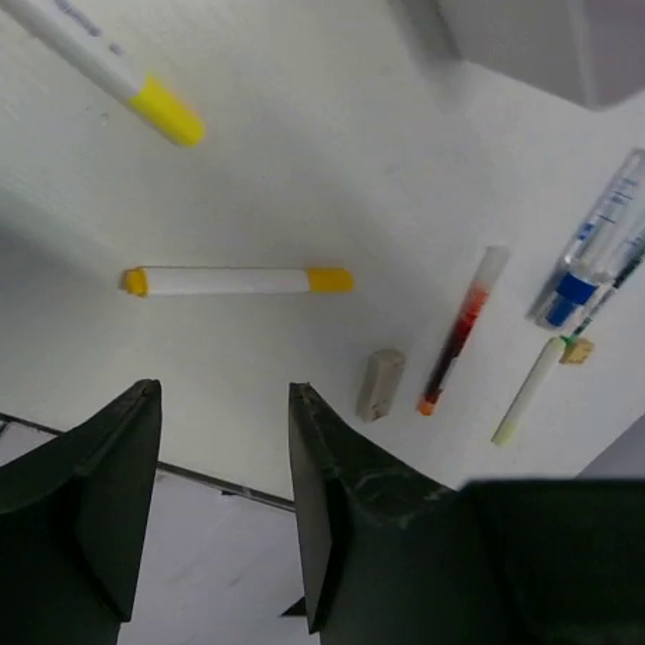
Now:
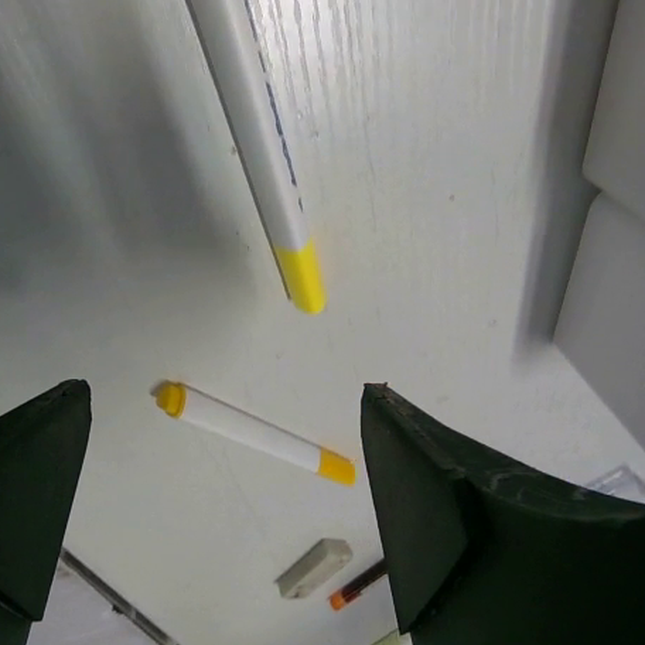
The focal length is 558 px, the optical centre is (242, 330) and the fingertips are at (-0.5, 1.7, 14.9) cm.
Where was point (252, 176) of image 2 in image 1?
[57, 47]
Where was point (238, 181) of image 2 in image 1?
[54, 60]
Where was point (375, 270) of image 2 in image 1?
[229, 76]
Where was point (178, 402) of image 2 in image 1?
[142, 282]
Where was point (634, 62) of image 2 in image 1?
out of view
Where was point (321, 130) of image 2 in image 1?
out of view
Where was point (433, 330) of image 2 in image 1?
[329, 105]
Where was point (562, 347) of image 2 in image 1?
[467, 55]
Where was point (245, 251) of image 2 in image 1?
[105, 120]
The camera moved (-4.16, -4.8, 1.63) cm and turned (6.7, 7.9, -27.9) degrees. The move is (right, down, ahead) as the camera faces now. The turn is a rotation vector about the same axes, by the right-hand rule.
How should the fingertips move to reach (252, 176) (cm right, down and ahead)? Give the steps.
Same point in image 1: (57, 47)
Lens distortion: small
With the camera's turn undone = (57, 47) rotated by (-6.7, -7.9, 27.9) degrees = (123, 45)
Disparity in y = 45 - 176 = -131 px
Pixels from centre = 45 - 330 = -285 px
Depth = (focal length × move down - pixels from centre × move ahead) / disparity = (558 × (-4.8) - (-285) × 1.63) / (-131) = (-2678.4 - (-464.55)) / (-131) = -2213.85 / (-131) = 16.9 cm
Right of the camera = (x - centre x) × depth / focal length = (252 - 242) × 16.9 / 558 = 0.3 cm
Down from the camera = (y - centre y) × depth / focal length = (176 - 330) × 16.9 / 558 = -4.7 cm
From the fingertips = (right, down, depth) - fingertips = (0.3, -4.7, 16.9) - (-0.5, 1.7, 14.9) = (0.8, -6.4, 2.0) cm
Between the fingers? no
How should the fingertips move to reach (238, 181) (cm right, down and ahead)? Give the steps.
Same point in image 1: (54, 60)
Lens distortion: small
With the camera's turn undone = (54, 60) rotated by (-6.7, -7.9, 27.9) degrees = (114, 53)
Disparity in y = 53 - 181 = -128 px
Pixels from centre = 53 - 330 = -277 px
Depth = (focal length × move down - pixels from centre × move ahead) / disparity = (558 × (-4.8) - (-277) × 1.63) / (-128) = (-2678.4 - (-451.51)) / (-128) = -2226.89 / (-128) = 17.4 cm
Right of the camera = (x - centre x) × depth / focal length = (238 - 242) × 17.4 / 558 = -0.1 cm
Down from the camera = (y - centre y) × depth / focal length = (181 - 330) × 17.4 / 558 = -4.6 cm
From the fingertips = (right, down, depth) - fingertips = (-0.1, -4.6, 17.4) - (-0.5, 1.7, 14.9) = (0.4, -6.3, 2.5) cm
Between the fingers? no
